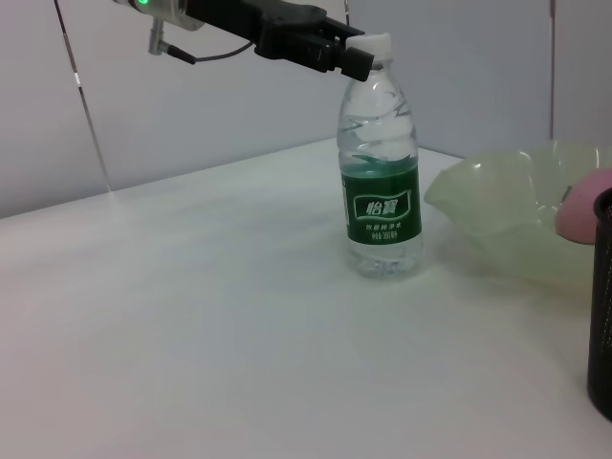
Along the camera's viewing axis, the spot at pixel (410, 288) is 44.1 cm out.
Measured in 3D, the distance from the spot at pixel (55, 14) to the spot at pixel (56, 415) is 57.2 cm.
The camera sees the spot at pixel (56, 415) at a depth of 35.2 cm.
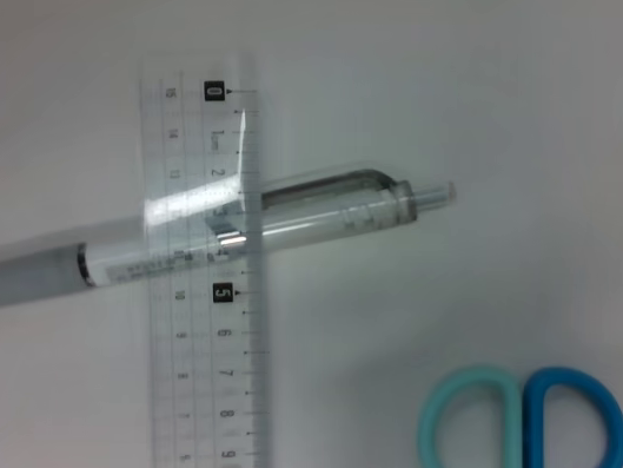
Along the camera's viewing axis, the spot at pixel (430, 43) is 19.5 cm out.
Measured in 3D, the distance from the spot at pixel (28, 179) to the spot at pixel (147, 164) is 3.1 cm.
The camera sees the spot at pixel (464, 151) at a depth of 19.1 cm.
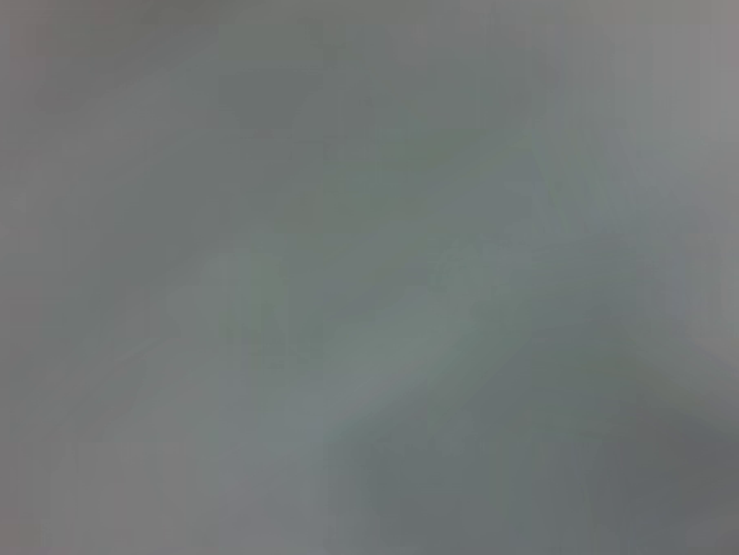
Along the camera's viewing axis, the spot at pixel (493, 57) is 20.7 cm out.
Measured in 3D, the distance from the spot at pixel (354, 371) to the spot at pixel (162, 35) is 8.5 cm.
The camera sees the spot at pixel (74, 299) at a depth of 22.1 cm.
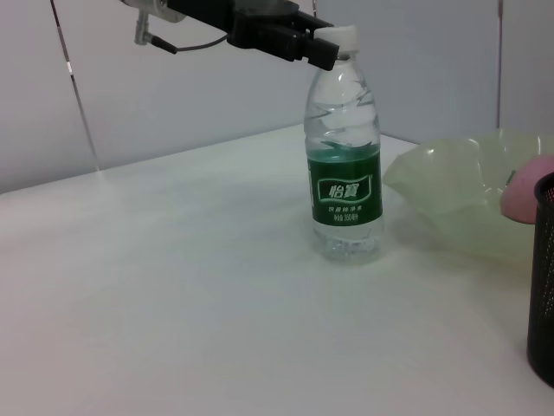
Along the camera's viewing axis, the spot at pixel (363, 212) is 43.0 cm out.
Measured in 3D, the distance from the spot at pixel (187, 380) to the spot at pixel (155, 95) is 59.3 cm.
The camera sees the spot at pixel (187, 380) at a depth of 33.1 cm.
